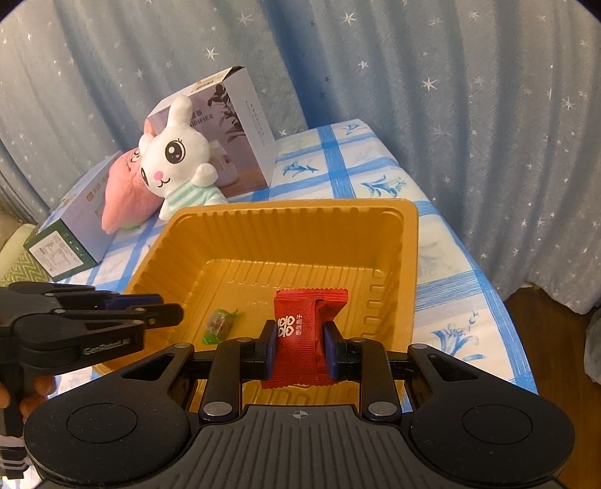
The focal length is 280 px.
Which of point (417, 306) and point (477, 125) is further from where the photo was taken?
point (477, 125)

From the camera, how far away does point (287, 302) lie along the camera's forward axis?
14.6 cm

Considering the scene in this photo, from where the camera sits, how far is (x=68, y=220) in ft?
1.249

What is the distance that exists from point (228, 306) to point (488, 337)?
25.3 cm

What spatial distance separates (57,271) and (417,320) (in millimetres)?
679

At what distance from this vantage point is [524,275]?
774 millimetres

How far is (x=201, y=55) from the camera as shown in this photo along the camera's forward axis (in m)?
0.412

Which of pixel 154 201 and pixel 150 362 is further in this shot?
pixel 154 201

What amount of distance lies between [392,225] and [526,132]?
545 mm

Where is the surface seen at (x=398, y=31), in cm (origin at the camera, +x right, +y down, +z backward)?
(17.2, -39.8, -34.7)

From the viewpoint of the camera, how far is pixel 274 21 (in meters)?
0.396

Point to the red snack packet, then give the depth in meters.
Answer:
(306,331), 0.131 meters

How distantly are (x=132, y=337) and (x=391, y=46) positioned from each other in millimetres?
544

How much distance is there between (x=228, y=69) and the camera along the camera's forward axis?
32.7 centimetres

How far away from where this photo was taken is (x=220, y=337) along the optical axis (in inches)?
10.00

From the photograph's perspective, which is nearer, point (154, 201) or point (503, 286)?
point (154, 201)

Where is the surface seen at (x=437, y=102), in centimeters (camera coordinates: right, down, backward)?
(27.1, -31.1, -44.2)

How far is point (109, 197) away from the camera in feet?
1.359
